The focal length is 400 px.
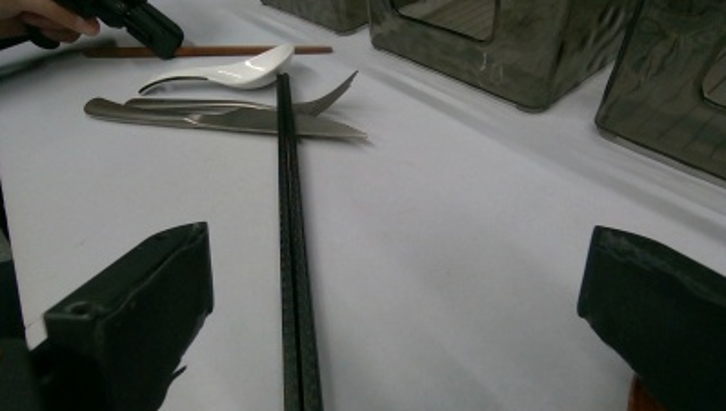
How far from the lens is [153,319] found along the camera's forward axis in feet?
0.212

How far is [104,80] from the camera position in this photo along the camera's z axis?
0.338 m

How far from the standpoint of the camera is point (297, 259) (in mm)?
170

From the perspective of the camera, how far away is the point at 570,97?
0.229 m

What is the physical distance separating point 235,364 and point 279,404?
0.024 metres

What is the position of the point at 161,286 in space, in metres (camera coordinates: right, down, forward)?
(-0.035, 0.014, 0.066)

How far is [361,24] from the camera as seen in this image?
1.080ft

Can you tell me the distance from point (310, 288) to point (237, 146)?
0.396ft

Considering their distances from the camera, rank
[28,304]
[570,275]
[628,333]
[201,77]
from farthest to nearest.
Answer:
[201,77] > [28,304] > [570,275] > [628,333]

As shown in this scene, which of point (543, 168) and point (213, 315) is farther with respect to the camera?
point (543, 168)

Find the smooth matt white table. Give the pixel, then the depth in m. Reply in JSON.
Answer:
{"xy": [477, 253], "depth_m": 0.166}

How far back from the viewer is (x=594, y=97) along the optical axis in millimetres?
225

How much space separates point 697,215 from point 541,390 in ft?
0.339

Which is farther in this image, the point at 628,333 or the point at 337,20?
the point at 337,20

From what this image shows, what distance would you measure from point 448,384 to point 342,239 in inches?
3.02

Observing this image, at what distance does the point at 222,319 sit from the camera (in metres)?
0.162

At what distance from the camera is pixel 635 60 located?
0.172 meters

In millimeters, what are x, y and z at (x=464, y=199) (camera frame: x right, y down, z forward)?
(48, -3, 188)
